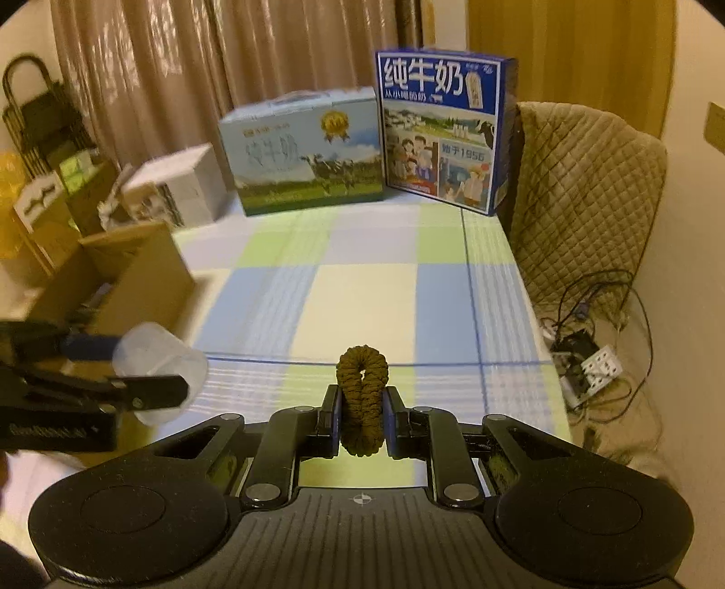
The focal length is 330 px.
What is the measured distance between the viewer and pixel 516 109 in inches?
19.33

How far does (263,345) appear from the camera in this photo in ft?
1.366

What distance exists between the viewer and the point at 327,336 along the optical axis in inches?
16.39

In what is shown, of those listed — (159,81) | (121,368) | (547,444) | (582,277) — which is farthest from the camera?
(159,81)

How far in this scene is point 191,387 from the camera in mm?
174

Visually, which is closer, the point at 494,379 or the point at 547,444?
the point at 547,444

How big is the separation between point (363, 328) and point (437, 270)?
14.4cm

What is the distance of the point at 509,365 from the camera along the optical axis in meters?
0.361

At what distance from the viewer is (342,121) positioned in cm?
49.5

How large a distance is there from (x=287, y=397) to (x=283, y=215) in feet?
1.272

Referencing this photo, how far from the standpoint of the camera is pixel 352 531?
0.157 feet

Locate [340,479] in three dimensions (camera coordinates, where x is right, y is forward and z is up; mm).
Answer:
(-21, 296, -157)

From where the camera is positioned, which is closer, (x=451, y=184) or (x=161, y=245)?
(x=161, y=245)

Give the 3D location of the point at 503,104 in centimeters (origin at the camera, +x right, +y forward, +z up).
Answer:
(21.1, 40.2, 31.3)

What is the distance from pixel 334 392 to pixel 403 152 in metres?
0.557

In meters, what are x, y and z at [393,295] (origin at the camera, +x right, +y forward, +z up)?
(0.043, 0.452, 0.025)

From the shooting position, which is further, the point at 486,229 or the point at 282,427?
the point at 486,229

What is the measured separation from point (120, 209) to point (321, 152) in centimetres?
98.9

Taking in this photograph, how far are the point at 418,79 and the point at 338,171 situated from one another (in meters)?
0.218

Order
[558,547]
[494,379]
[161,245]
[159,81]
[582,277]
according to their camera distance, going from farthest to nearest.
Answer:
[159,81]
[582,277]
[161,245]
[494,379]
[558,547]

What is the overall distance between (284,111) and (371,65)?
97.0 centimetres

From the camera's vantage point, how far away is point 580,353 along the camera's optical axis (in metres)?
0.682

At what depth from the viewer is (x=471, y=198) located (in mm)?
552
